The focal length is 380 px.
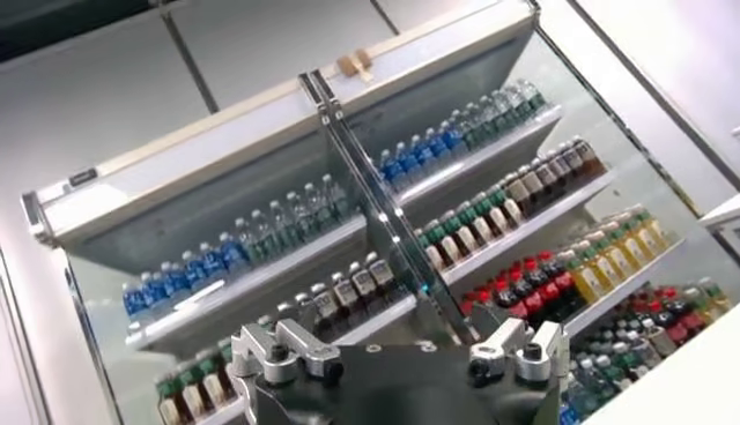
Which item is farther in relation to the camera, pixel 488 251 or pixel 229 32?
pixel 229 32

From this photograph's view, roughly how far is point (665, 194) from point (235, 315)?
1726mm

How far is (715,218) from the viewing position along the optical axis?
4.052ft

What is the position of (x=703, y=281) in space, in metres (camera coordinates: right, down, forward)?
(1.212, 0.228, 1.374)

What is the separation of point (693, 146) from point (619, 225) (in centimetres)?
153.1

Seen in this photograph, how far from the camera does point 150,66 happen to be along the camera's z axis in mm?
2237

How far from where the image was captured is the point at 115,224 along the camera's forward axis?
4.015 ft

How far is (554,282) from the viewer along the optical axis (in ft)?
4.436

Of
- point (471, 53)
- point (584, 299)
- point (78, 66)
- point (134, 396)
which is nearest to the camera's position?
point (134, 396)

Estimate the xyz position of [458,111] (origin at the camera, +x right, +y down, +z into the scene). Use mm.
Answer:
(397, -483, 1717)

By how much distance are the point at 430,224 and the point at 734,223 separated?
37.71 inches

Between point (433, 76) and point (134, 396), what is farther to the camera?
point (433, 76)

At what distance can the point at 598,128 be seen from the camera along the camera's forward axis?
1522mm

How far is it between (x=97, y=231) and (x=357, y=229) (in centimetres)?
84.4

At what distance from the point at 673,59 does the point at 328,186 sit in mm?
2691

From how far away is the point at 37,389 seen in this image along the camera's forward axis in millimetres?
1630

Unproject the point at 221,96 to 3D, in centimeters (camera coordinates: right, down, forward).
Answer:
(-86.3, -70.7, 220.0)

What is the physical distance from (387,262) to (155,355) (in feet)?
2.864

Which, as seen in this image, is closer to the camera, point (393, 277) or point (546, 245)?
point (393, 277)

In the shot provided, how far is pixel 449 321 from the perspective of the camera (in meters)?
1.186

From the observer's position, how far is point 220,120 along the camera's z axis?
1.303 metres

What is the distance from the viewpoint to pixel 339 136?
4.698ft

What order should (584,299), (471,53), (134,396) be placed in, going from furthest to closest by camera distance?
1. (471,53)
2. (584,299)
3. (134,396)
